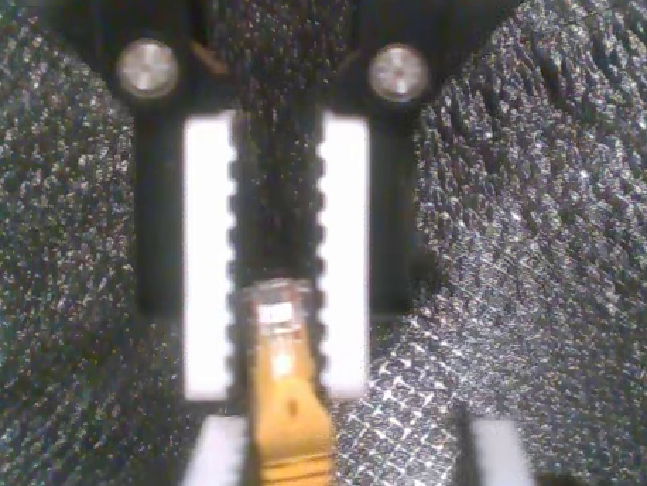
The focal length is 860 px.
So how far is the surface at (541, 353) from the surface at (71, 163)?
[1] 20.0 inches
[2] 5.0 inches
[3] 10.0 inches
3
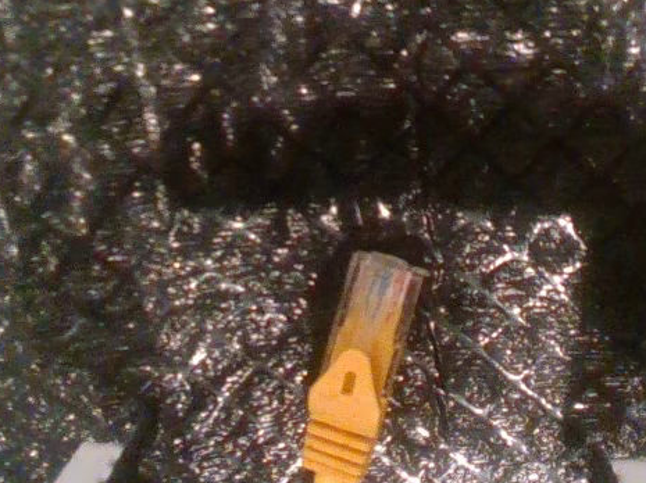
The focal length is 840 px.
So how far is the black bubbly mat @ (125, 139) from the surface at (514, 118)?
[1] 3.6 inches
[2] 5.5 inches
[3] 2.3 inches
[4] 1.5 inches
3
